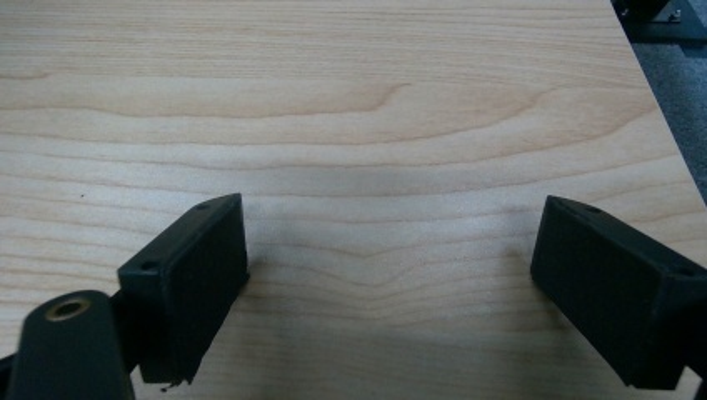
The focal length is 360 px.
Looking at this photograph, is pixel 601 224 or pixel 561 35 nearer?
pixel 601 224

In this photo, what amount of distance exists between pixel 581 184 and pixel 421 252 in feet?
0.189

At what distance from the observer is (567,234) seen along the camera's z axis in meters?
0.079

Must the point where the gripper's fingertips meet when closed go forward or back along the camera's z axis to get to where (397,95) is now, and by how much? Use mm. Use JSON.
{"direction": "forward", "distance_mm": 19}

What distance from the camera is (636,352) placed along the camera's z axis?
0.206ft

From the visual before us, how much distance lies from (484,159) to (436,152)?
0.052 feet

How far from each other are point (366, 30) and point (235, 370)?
0.131 metres

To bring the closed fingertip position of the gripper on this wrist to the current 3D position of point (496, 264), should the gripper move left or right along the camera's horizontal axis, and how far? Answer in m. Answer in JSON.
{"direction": "right", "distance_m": 0.032}

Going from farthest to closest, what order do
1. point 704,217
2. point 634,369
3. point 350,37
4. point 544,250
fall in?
point 350,37, point 704,217, point 544,250, point 634,369

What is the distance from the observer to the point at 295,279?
0.331ft

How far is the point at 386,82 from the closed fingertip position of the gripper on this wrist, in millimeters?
55

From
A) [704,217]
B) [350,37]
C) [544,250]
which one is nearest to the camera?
[544,250]

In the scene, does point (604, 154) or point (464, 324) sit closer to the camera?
point (464, 324)

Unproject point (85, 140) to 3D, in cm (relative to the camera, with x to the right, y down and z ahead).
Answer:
(-9.1, -2.0, 12.3)

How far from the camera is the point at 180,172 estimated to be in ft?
0.384

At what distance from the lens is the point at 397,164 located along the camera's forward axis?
118 mm

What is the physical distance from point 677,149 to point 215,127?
157 mm

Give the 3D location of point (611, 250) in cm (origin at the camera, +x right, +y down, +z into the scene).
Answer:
(4.9, 1.0, 6.8)

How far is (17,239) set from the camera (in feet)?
0.350

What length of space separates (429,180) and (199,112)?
0.084 metres

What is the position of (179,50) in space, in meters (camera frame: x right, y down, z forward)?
(-0.069, -0.059, 0.144)

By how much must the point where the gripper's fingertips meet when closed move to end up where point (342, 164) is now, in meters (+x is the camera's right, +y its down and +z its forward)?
(-0.012, -0.018, 0.006)

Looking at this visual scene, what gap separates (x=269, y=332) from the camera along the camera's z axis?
9.4cm

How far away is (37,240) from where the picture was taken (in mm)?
106

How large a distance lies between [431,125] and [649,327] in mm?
83

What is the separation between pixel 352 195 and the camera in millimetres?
113

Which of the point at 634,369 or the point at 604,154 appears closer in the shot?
the point at 634,369
